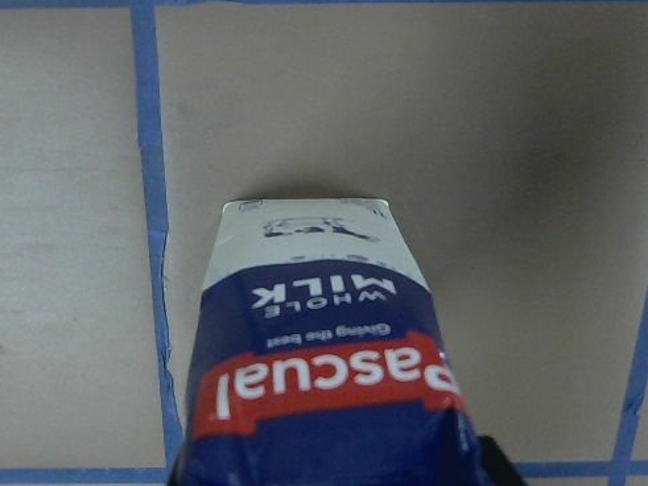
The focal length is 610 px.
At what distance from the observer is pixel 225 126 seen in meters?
0.27

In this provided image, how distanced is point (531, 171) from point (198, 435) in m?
0.21

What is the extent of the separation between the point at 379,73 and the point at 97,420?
0.22m

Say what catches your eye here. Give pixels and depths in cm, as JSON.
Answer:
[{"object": "carton", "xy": [321, 379], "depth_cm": 12.1}]

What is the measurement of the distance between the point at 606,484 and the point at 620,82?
0.710ft

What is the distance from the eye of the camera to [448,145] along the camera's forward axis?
274 mm

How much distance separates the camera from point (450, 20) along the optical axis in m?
0.26

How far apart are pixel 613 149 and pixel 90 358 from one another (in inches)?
10.47

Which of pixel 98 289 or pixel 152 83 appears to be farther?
pixel 98 289

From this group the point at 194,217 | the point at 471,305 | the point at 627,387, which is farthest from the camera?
the point at 627,387

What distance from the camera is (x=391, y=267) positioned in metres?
0.17

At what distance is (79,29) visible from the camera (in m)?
0.25

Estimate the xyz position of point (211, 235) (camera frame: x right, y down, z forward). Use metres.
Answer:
(-0.052, -0.003, 0.282)

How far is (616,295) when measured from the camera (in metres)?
0.30

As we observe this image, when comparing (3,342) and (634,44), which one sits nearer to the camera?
(634,44)

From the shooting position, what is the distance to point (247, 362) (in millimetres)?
128

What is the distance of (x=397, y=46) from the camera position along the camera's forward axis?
0.847ft

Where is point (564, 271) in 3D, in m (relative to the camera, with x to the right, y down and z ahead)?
(0.115, 0.014, 0.298)
